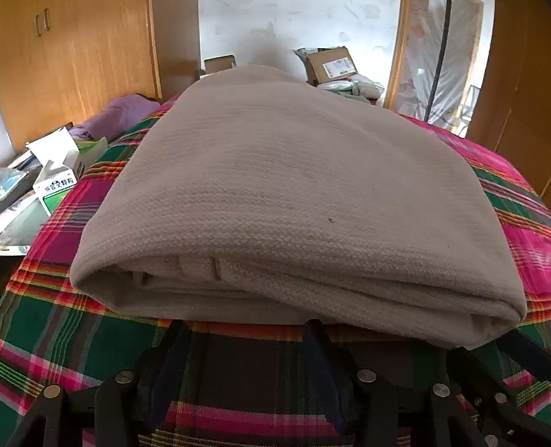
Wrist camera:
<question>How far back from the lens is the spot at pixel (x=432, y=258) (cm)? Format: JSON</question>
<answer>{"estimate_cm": 7.8}</answer>
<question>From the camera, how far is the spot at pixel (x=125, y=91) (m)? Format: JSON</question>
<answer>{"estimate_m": 0.675}</answer>
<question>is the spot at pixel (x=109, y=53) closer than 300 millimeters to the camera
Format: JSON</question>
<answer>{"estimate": false}</answer>
